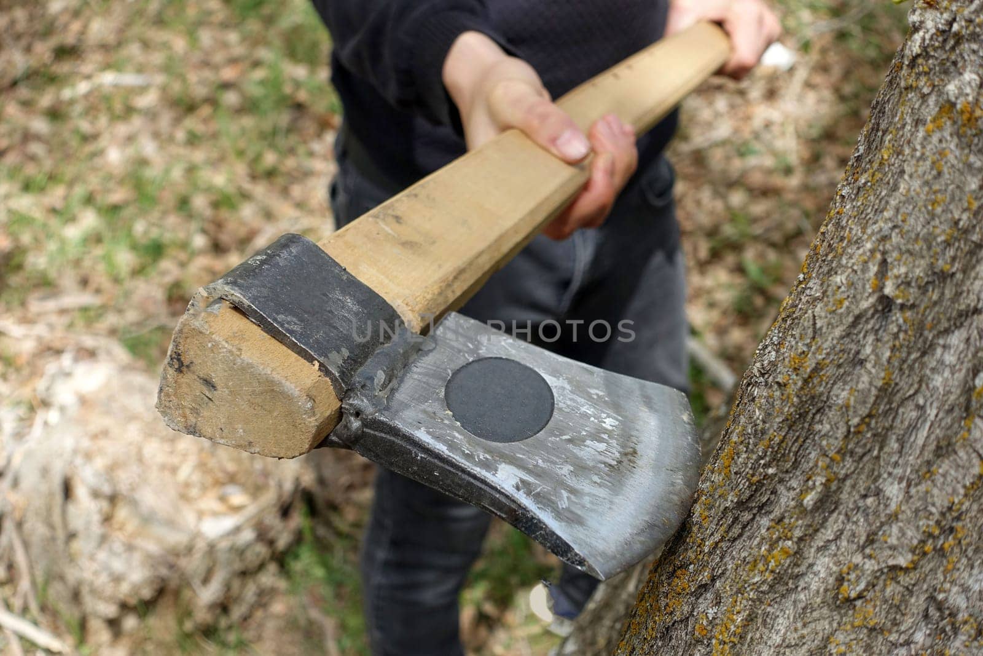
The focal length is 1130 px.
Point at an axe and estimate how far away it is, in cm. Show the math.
Pixel: (448, 365)
Opposite edges: (165, 365), (681, 393)
Apparent span = sqrt((681 - 165)^2 + (393 - 365)^2) = 517 px
Actual span: about 19.0 cm
Depth = focal length * actual span / apparent span = 1130 * 19.0 / 517 = 41.5 cm
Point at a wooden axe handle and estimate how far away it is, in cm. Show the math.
Pixel: (417, 259)
Opposite edges: (177, 428), (720, 31)
Apparent span = sqrt((720 - 177)^2 + (428 - 31)^2) = 673 px
Actual span: about 27.5 cm
Depth = focal length * actual span / apparent span = 1130 * 27.5 / 673 = 46.2 cm
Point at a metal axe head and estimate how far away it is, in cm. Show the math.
Pixel: (481, 412)
Opposite edges: (222, 278), (682, 514)
Apparent span = sqrt((682 - 222)^2 + (514 - 278)^2) = 517 px
Actual span: about 18.8 cm
Depth = focal length * actual span / apparent span = 1130 * 18.8 / 517 = 41.1 cm
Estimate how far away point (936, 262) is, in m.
0.33
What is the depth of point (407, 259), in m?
0.46
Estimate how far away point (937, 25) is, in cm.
32.1
